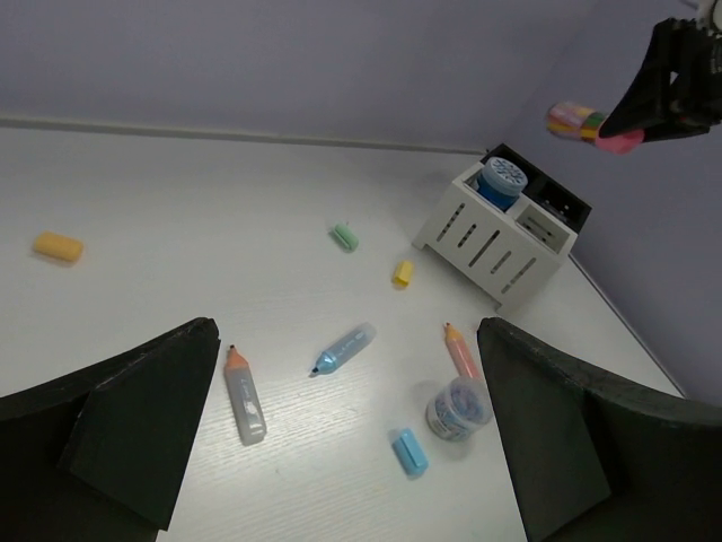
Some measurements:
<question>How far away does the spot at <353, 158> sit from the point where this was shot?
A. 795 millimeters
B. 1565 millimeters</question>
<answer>A.</answer>
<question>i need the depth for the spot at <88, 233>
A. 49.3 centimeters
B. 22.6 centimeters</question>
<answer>A.</answer>
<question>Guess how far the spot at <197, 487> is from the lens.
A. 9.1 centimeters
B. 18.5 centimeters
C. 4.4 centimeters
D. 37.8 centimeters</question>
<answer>D.</answer>
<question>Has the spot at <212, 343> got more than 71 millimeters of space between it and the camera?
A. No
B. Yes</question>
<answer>B.</answer>
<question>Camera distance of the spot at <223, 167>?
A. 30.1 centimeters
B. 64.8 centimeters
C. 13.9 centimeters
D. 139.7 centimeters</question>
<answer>B.</answer>
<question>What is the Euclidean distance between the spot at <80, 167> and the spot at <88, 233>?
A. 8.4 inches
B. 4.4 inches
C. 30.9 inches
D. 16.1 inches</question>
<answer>B.</answer>
